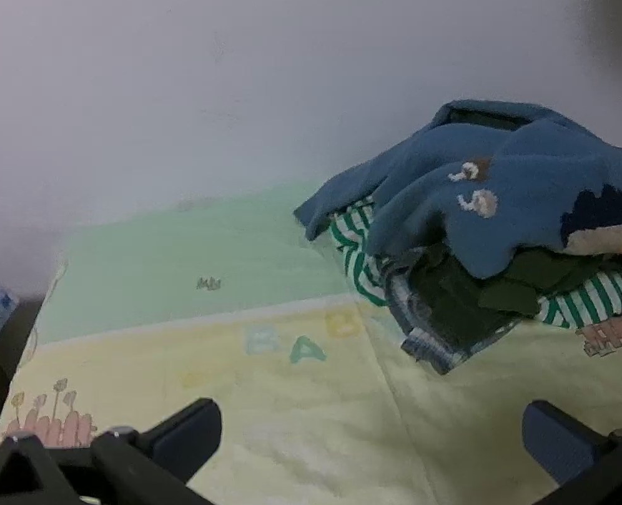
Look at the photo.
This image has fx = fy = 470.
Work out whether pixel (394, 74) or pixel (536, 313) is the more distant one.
Pixel (394, 74) is the farther one.
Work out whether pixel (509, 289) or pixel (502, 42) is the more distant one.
Pixel (502, 42) is the farther one.
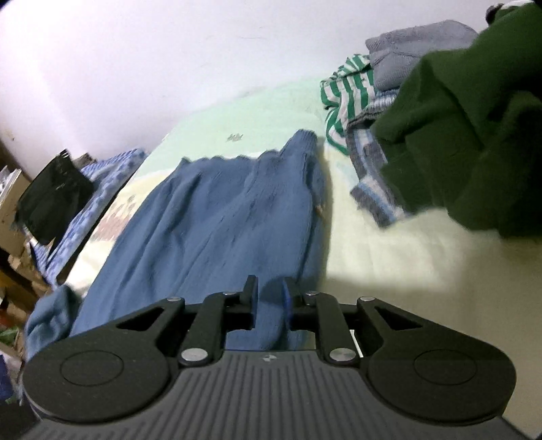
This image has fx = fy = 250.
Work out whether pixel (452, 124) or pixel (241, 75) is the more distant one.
Pixel (241, 75) is the farther one.
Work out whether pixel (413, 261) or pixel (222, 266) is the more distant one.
Pixel (222, 266) is the farther one.
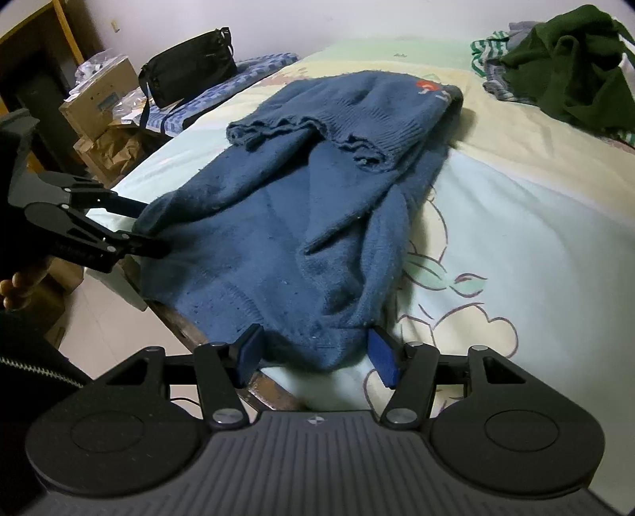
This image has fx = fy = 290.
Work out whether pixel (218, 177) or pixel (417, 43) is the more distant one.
Pixel (417, 43) is the farther one.
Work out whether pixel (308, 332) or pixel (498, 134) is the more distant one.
Pixel (498, 134) is the farther one.
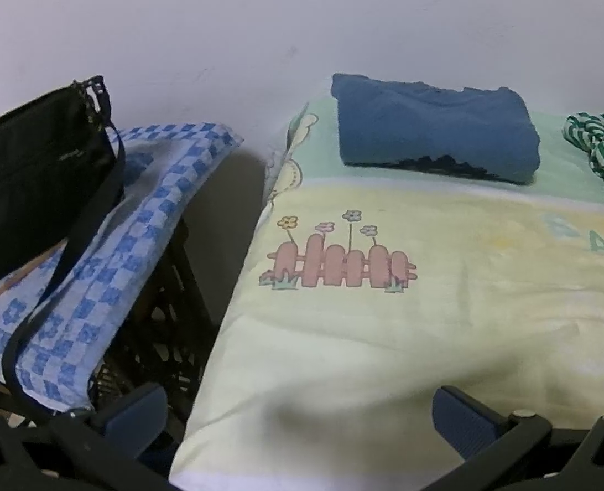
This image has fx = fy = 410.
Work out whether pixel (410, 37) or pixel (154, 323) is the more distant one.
Pixel (154, 323) is the farther one.
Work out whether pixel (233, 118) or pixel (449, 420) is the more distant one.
Pixel (233, 118) is the farther one.
